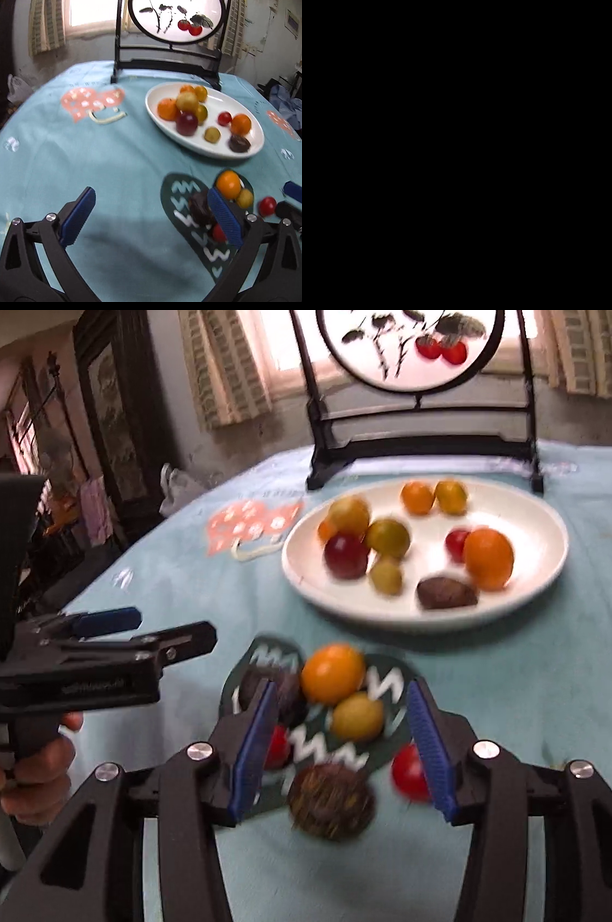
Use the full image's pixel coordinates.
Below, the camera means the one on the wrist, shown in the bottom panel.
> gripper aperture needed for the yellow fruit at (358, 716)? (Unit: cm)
2.8 centimeters
